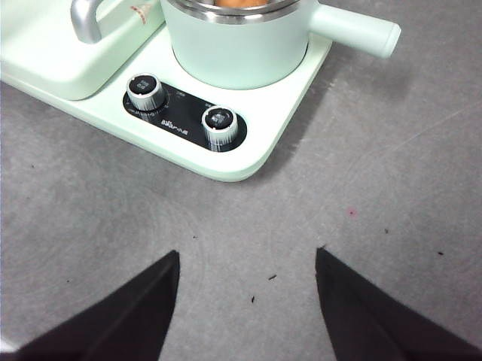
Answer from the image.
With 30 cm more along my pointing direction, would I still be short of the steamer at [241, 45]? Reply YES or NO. NO.
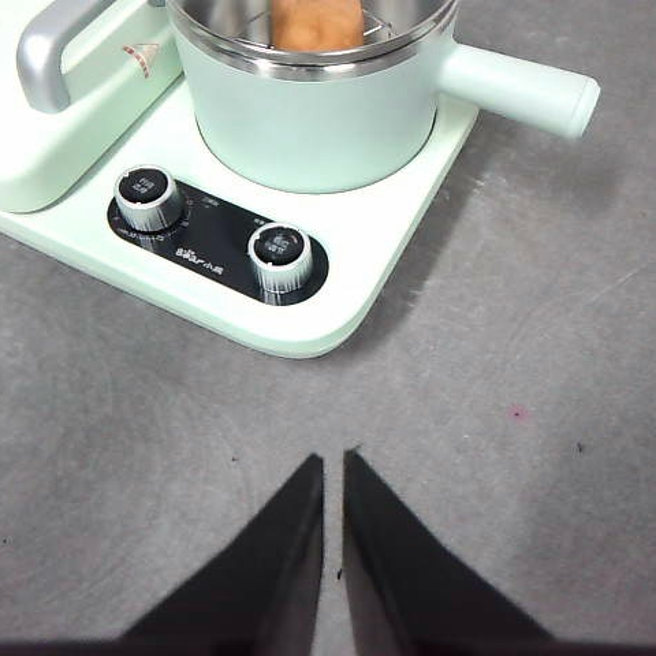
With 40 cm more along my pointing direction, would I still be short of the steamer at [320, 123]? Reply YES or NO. NO.
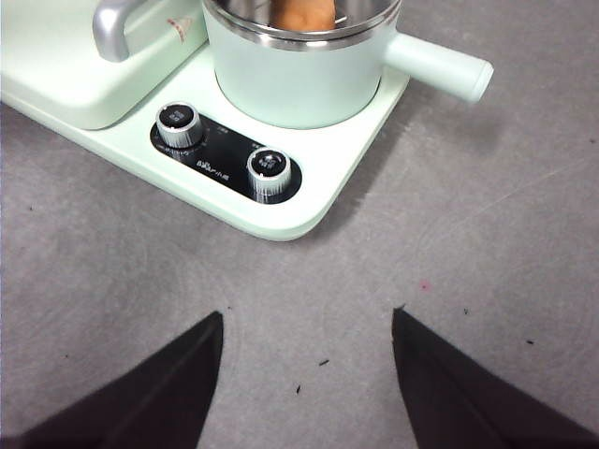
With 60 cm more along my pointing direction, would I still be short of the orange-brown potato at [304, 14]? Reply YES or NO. NO.
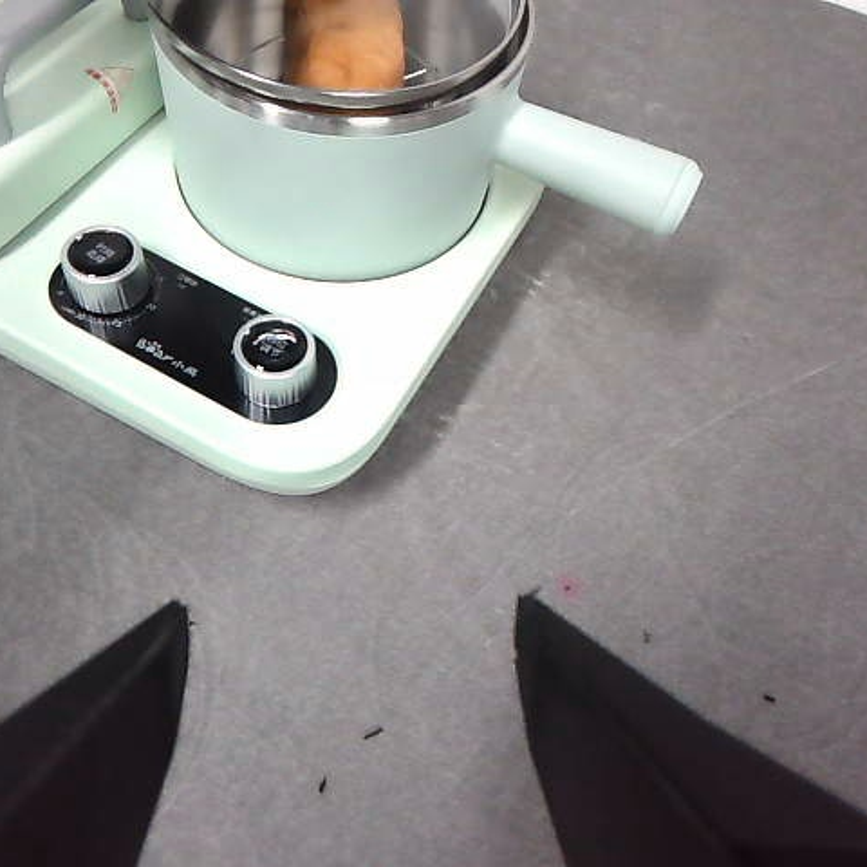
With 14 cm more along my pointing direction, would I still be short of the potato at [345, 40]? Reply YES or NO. YES.
